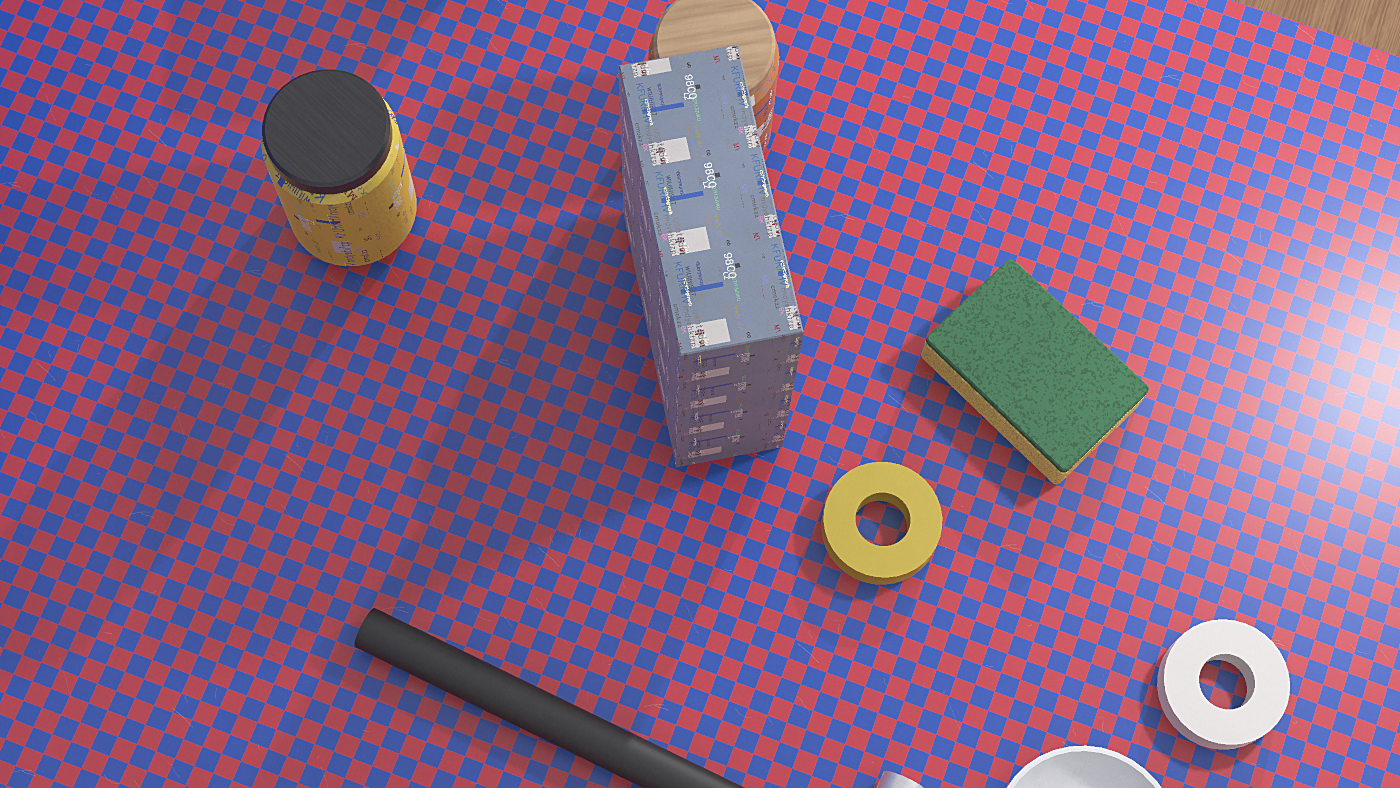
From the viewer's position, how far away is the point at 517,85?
144.8 centimetres

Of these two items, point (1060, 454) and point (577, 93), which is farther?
point (577, 93)

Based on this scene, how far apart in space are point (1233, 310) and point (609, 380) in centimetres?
37.9

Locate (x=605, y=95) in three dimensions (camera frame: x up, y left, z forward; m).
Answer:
(0.185, 0.059, 1.447)

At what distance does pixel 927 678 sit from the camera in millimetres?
1344

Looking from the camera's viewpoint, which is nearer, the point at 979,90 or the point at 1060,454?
the point at 1060,454

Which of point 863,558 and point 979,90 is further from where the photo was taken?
point 979,90

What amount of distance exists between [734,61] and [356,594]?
385 mm

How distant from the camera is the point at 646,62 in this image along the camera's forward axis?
48.04 inches

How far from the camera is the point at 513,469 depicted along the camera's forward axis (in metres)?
1.376

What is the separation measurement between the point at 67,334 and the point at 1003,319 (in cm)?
55.6

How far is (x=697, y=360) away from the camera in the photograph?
3.895 ft

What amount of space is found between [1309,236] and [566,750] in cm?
54.9

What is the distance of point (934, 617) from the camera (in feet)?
4.444

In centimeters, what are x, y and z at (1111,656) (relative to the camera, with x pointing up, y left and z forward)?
(-15.2, -23.8, 135.0)

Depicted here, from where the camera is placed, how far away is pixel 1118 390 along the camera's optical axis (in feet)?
4.468

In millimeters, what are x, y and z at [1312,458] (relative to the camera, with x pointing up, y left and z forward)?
(-38, -363, 1387)

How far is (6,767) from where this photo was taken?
51.95 inches

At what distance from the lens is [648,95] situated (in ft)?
3.985

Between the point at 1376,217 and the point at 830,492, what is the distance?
1.263ft

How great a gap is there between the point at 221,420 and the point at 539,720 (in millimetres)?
266
